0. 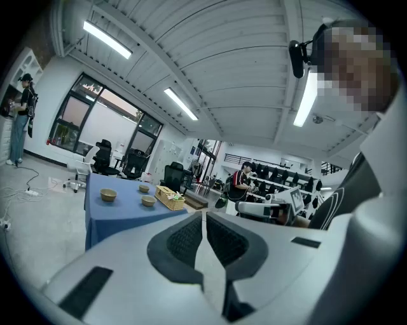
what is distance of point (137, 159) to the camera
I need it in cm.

227

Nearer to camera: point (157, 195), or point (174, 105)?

point (157, 195)

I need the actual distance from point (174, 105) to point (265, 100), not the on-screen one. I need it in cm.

258

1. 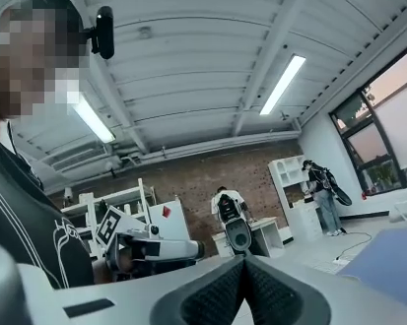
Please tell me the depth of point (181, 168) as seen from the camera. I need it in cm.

318

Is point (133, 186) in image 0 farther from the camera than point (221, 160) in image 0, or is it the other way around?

point (221, 160) in image 0

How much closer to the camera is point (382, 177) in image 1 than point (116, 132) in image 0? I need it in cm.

86

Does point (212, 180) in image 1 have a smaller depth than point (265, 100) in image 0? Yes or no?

no

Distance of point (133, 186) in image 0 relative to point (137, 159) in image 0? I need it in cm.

182

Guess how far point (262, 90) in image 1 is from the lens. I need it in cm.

237

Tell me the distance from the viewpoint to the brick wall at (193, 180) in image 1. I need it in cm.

309

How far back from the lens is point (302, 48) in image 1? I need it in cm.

155

